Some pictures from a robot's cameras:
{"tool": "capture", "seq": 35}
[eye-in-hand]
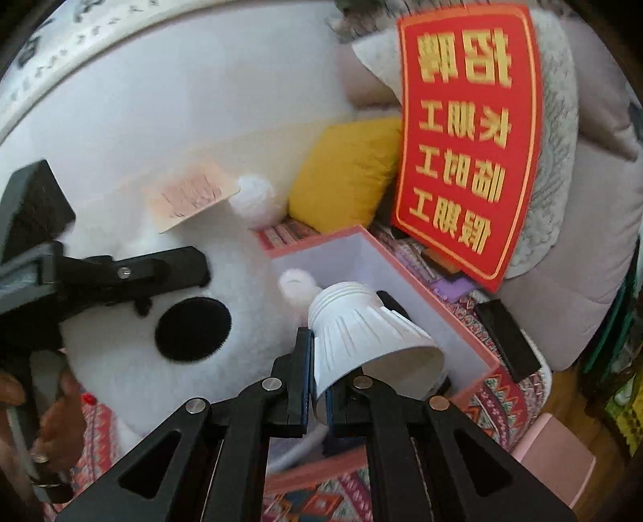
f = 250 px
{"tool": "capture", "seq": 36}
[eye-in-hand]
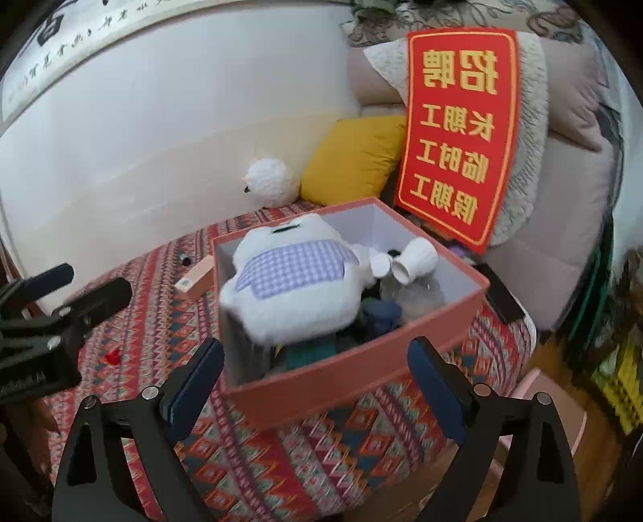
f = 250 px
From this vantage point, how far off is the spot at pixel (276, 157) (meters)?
0.862
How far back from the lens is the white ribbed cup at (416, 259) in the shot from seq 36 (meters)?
0.360
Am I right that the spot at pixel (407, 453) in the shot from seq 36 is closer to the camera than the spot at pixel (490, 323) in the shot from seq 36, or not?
yep
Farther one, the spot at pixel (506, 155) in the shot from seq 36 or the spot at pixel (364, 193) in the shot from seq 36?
spot at pixel (364, 193) in the shot from seq 36
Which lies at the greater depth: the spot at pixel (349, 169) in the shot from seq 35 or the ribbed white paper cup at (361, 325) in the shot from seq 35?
spot at pixel (349, 169) in the shot from seq 35
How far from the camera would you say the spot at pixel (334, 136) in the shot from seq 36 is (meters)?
0.792
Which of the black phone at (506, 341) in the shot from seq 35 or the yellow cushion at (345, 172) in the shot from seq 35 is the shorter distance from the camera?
black phone
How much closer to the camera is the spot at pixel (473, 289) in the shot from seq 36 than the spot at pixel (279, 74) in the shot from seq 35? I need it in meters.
0.292
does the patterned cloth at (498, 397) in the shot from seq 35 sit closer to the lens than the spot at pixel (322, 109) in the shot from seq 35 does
yep
